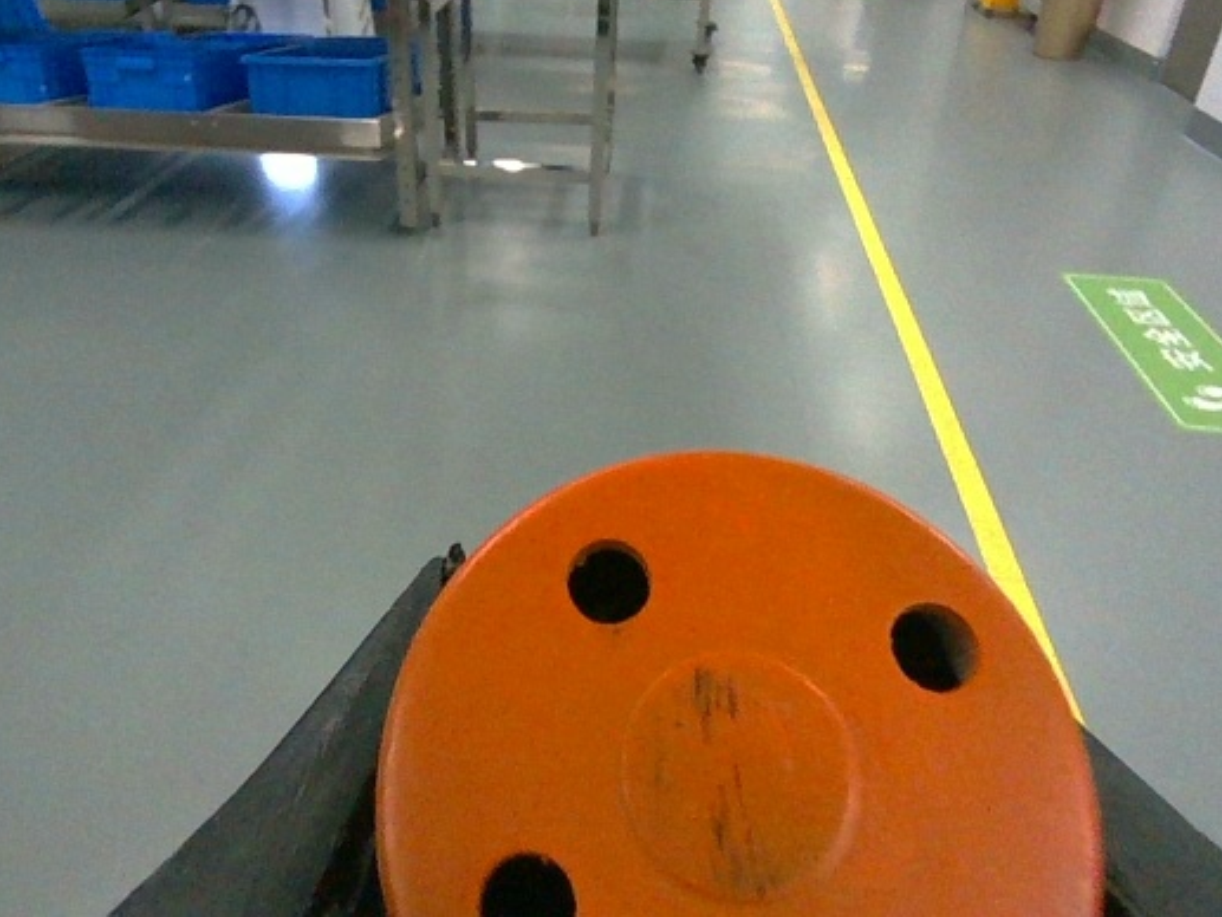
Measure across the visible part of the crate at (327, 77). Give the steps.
True size ≈ 35.7 cm
Opposite edges: (249, 77), (388, 77)
Apparent size = 388 − 249 = 139 px
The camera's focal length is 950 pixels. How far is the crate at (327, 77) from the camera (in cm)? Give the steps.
Distance = focal length × true size ÷ apparent size = 950 × 35.7 ÷ 139 = 244.0 cm
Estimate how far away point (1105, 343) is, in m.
2.26
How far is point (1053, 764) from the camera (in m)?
0.06
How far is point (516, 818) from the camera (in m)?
0.07
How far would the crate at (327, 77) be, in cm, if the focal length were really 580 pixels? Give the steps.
Distance = focal length × true size ÷ apparent size = 580 × 35.7 ÷ 139 = 149.0 cm
